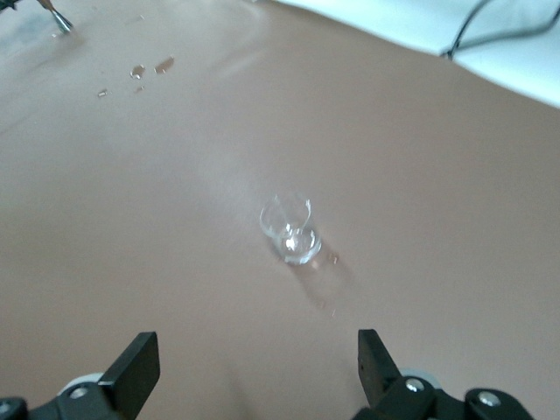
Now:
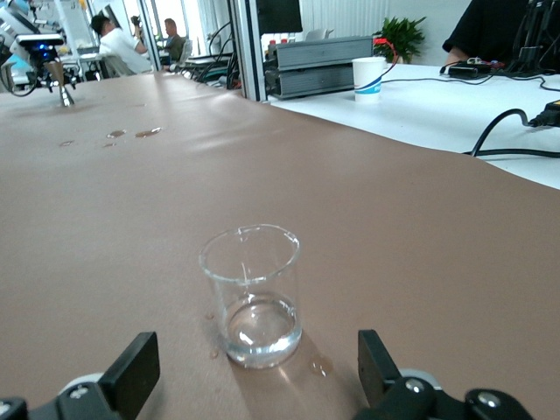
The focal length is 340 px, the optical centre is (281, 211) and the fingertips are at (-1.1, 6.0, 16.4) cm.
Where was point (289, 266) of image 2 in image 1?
[309, 221]
